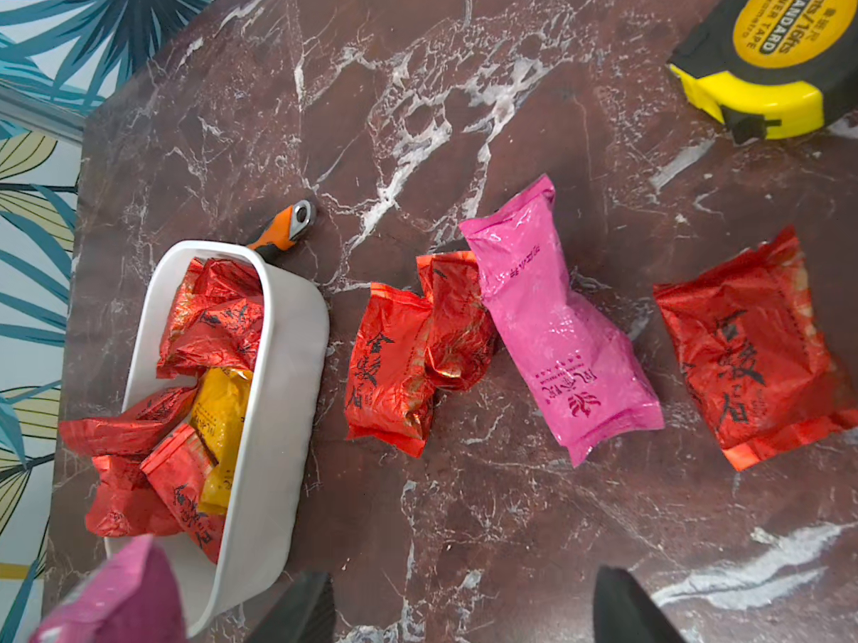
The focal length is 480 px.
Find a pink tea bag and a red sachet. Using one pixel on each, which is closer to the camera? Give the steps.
Pink tea bag: at (573, 354), depth ~ 21.8 cm
Red sachet: at (767, 381), depth ~ 18.5 cm
Compare the depths: 18.5 < 21.8
Closer to the camera: red sachet
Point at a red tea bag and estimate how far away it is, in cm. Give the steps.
Position in the image: (464, 333)
Edges: (452, 252), (465, 390)
Size in pixels = sqrt((465 - 452)**2 + (390 - 252)**2) = 139 px
Real size ~ 8.0 cm
Distance = focal length * real size / size in pixels = 480 * 8.0 / 139 = 27.6 cm
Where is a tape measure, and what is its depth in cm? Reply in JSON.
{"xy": [791, 52], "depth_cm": 19.0}
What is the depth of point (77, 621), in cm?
17.5
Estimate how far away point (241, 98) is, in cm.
47.2
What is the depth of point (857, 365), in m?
0.195
